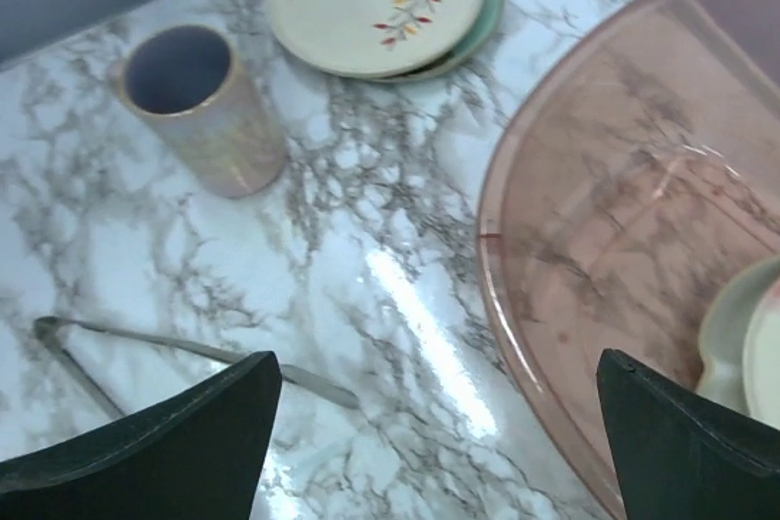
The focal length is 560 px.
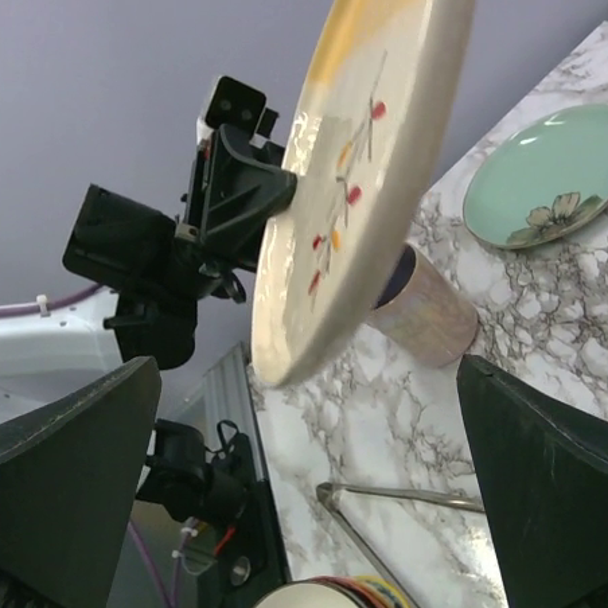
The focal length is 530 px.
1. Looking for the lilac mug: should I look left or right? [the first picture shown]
Left
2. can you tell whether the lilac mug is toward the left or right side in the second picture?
Right
